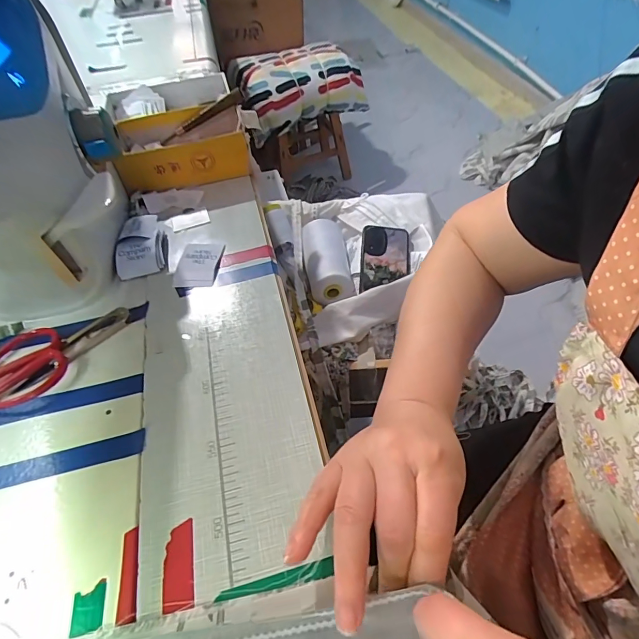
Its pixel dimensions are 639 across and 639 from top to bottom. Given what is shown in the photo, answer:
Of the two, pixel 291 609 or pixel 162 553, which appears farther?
pixel 162 553

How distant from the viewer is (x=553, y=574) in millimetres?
337

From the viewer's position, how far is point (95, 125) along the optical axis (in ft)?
1.070

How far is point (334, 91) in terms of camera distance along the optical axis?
5.177ft

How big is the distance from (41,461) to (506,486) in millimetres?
381

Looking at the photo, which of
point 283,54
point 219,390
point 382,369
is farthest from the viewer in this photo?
point 283,54

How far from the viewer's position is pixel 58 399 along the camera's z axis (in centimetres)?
31.1

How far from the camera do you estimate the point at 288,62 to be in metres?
1.622

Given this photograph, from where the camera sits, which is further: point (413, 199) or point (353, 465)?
point (413, 199)

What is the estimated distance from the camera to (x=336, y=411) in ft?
1.929

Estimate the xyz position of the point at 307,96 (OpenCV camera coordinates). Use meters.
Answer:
(-0.047, -0.855, 1.553)

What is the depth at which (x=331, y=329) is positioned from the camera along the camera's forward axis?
0.583 meters

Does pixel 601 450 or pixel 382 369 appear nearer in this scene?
pixel 601 450

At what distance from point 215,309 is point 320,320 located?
254mm

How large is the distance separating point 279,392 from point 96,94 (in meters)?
0.788

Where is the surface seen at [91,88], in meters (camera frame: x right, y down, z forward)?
(-0.440, -0.446, 0.779)

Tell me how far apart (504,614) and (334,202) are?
65.8 centimetres

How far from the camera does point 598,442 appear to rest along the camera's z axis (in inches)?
9.14

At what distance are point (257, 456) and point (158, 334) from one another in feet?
0.458

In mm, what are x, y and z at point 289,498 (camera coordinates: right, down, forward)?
(-18, 110, 250)

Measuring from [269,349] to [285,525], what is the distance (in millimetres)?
129

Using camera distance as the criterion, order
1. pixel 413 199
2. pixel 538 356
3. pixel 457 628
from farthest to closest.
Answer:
pixel 538 356 > pixel 413 199 > pixel 457 628

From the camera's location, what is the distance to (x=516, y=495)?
370 mm
